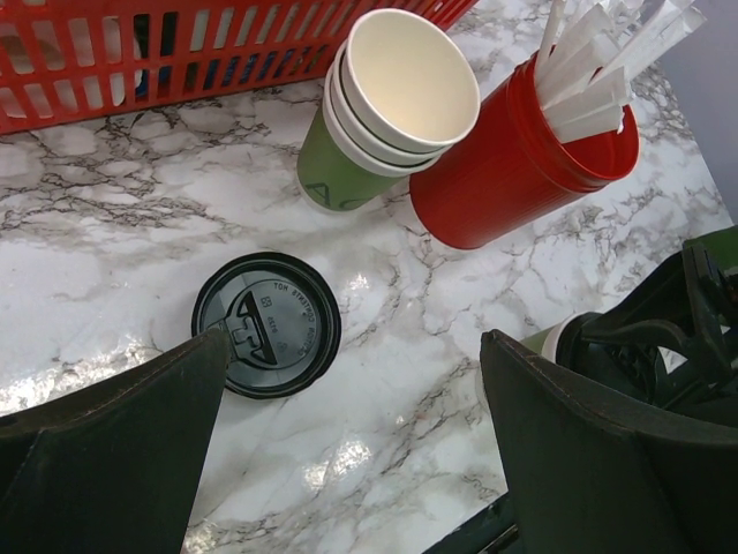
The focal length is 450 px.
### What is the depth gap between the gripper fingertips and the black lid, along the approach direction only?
Approximately 97 mm

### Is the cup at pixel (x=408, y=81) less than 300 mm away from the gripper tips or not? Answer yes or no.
Yes

